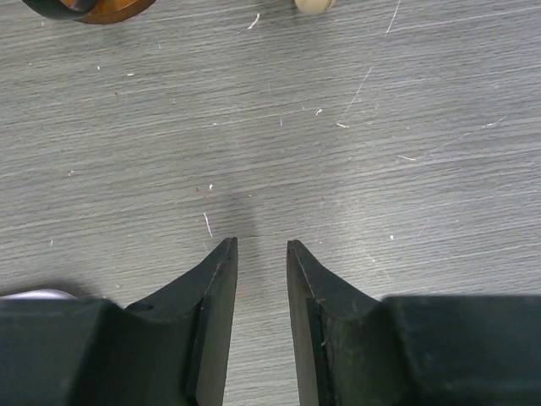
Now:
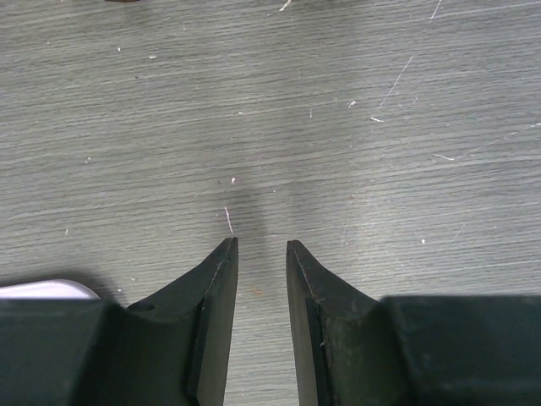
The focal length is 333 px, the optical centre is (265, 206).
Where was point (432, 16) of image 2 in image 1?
[387, 30]
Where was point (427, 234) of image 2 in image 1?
[395, 230]
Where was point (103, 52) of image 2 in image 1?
[83, 71]
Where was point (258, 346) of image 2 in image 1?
[241, 345]
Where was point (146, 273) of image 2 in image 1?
[130, 279]
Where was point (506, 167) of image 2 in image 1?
[463, 165]
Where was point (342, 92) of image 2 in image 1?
[309, 101]
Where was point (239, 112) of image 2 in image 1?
[214, 122]
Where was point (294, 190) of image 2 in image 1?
[269, 194]
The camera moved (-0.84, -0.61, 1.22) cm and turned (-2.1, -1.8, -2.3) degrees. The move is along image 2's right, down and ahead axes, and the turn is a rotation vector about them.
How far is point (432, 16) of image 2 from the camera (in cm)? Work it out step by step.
Same point in image 1: (387, 30)
Lens distortion: small
Without the rotation = (387, 30) rotated by (2.1, 1.8, 2.3) degrees = (409, 17)
Disparity in x = 409 - 432 = -23 px
Pixels from centre = 409 - 265 = 144 px
Depth = (focal length * move right - pixels from centre * move ahead) / disparity = (333 * (-0.84) - 144 * 1.22) / (-23) = (-279.72 - 175.68) / (-23) = -455.4 / (-23) = 19.8 cm
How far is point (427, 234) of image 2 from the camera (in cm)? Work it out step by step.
Same point in image 1: (395, 230)
Lens distortion: small
Without the rotation = (395, 230) rotated by (2.1, 1.8, 2.3) degrees = (406, 223)
Disparity in x = 406 - 427 = -21 px
Pixels from centre = 406 - 265 = 141 px
Depth = (focal length * move right - pixels from centre * move ahead) / disparity = (333 * (-0.84) - 141 * 1.22) / (-21) = (-279.72 - 172.02) / (-21) = -451.74 / (-21) = 21.5 cm
